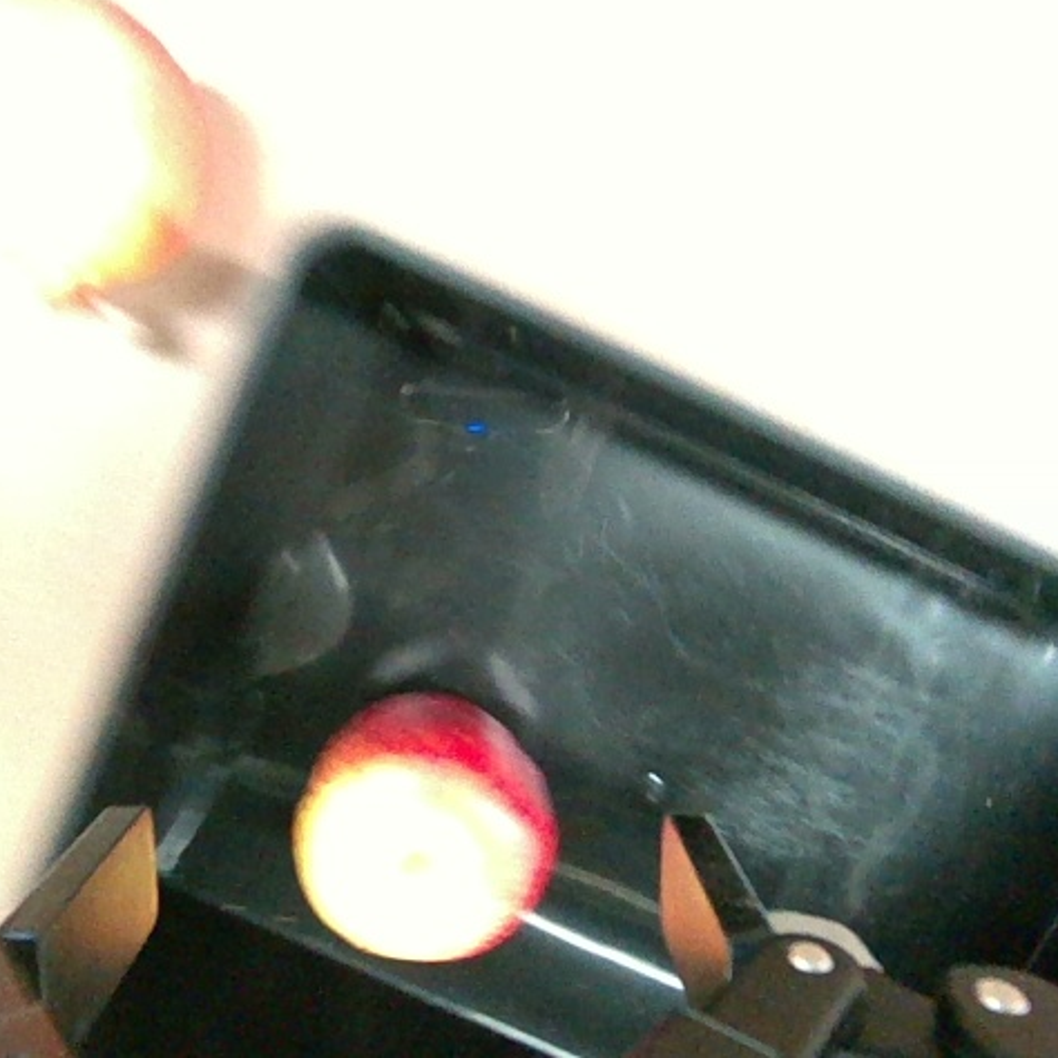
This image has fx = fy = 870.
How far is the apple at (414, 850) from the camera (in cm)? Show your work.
True size ≈ 7.4 cm
Edge pixels: (353, 943), (499, 724)
Size in the image = √((499 − 353)² + (943 − 724)²) = 263 px
Distance = focal length × true size / size in the image = 870 × 7.4 / 263 = 24.5 cm
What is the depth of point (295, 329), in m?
0.20
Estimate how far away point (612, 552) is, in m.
0.28
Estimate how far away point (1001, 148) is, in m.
0.26
